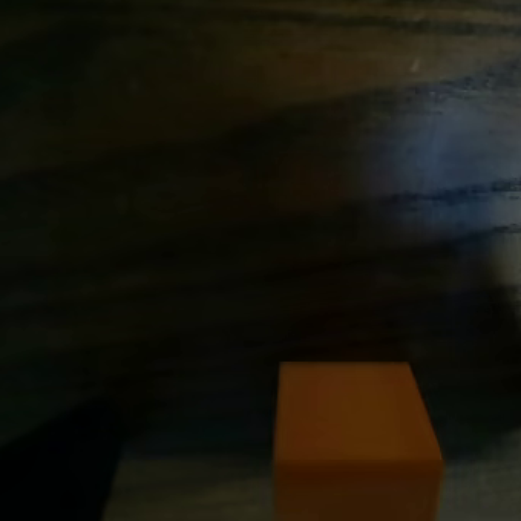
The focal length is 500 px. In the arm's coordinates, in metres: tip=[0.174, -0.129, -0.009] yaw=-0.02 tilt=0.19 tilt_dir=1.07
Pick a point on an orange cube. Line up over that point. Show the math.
Orange cube: pixel (357, 439)
Spot straight below the gripper: (333, 429)
Gap right in the picture ≈ 0.003 m
Gap up in the picture ≈ 0.011 m (measured parallel to the ground, though from here the point appears below the landing spot)
Picture right, in the arm's axes = (cos(yaw), sin(yaw)) = (cos(-0.02), sin(-0.02)) = (1.000, -0.020)
Picture up, in the arm's axes = (-sin(yaw), cos(yaw)) = (0.020, 1.000)
Move = gap right × picture right + gap up × picture up = 0.003 × (1.000, -0.020) + 0.011 × (0.020, 1.000) = (0.003, 0.011) m
Goal = tip + move = (0.174, -0.129) + (0.003, 0.011) = (0.177, -0.118) m
Length of the move = √(0.003² + 0.011²) = 0.011 m
Lined up before moving (within 0.02 m)? 0.011 < 0.02, so yes
